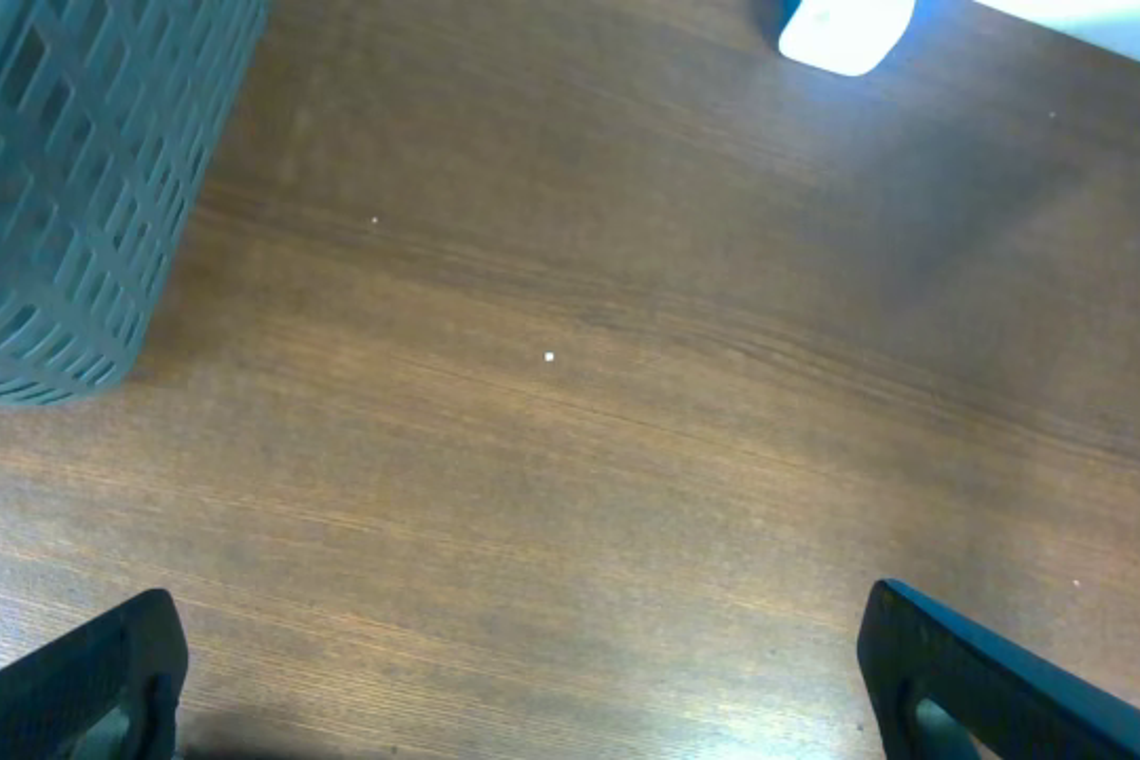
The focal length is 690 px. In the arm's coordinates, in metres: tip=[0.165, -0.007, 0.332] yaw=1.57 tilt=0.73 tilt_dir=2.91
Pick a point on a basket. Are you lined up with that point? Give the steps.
Basket: pixel (41, 106)
Going straight down, the gripper lands at: (410, 570)
Error right in the picture: about -0.147 m
Error up in the picture: about 0.161 m
Picture right, in the arm's axes = (cos(yaw), sin(yaw)) = (cos(1.57), sin(1.57)) = (0.001, 1.000)
Picture up, in the arm's axes = (-sin(yaw), cos(yaw)) = (-1.000, 0.001)
Move = error right * picture right + error up * picture up = -0.147 * (0.001, 1.000) + 0.161 * (-1.000, 0.001) = (-0.161, -0.147) m
New position = tip + move = (0.165, -0.007) + (-0.161, -0.147) = (0.004, -0.154) m
Length of the move = sqrt((-0.161)^2 + (-0.147)^2) = 0.218 m
Lined up (within 0.02 m)? 0.218 >= 0.02, so no
